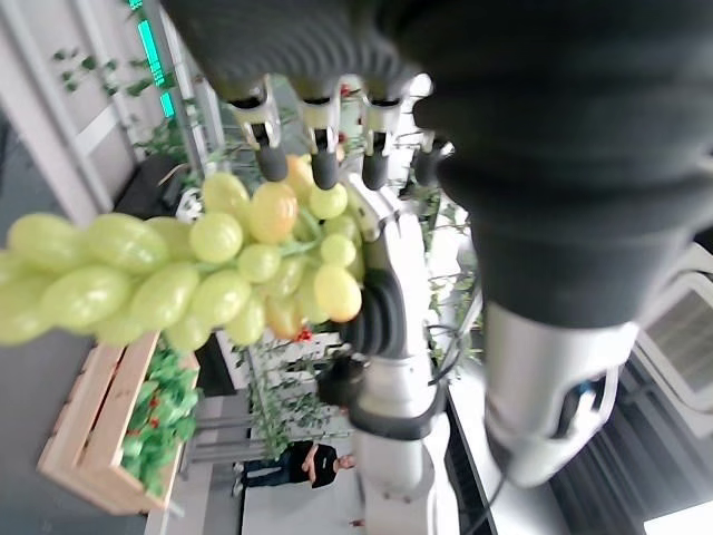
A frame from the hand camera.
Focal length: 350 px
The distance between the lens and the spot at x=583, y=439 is 10.6 centimetres.
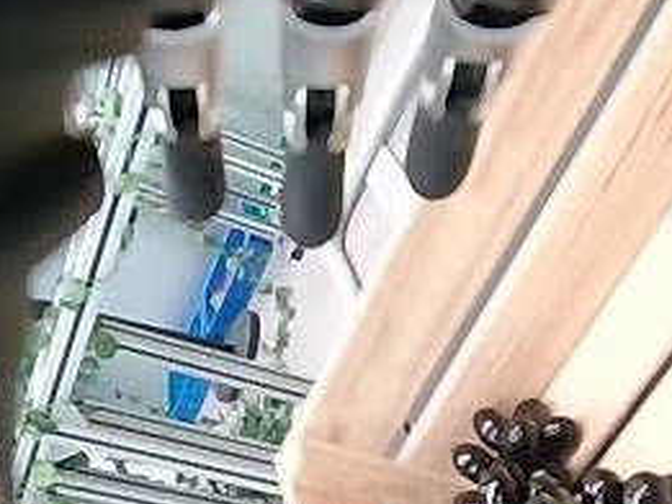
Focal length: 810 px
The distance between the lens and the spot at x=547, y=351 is 39.7 centimetres.
